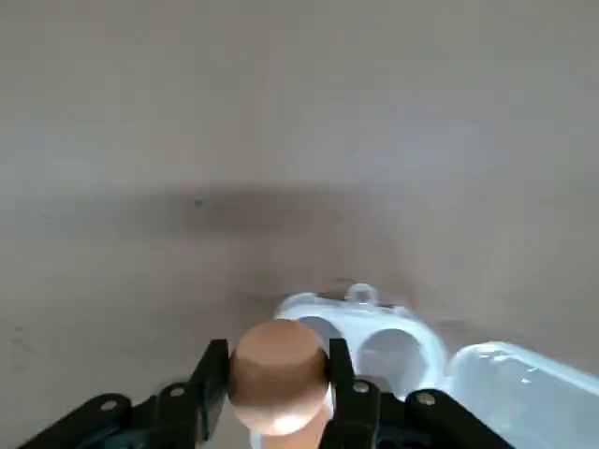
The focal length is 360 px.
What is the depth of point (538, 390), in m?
0.183
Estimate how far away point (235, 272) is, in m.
0.234
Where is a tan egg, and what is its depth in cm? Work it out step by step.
Pixel: (277, 378)
Edges: (229, 377), (325, 377)
Size in pixels = 325 - 229 = 96 px
Physical size ~ 3.8 cm
Distance = focal length * physical size / size in pixels = 360 * 3.8 / 96 = 14.2 cm
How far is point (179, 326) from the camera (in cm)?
24.0
